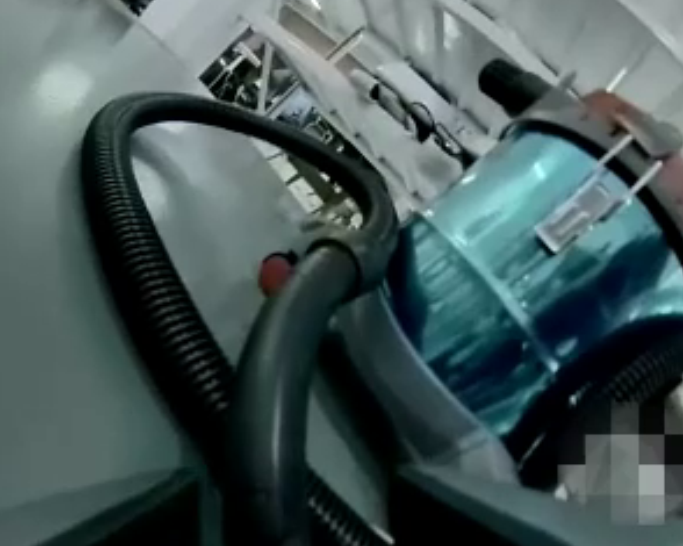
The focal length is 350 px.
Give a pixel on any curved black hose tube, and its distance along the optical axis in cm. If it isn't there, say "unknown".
(275,493), 10.2 centimeters
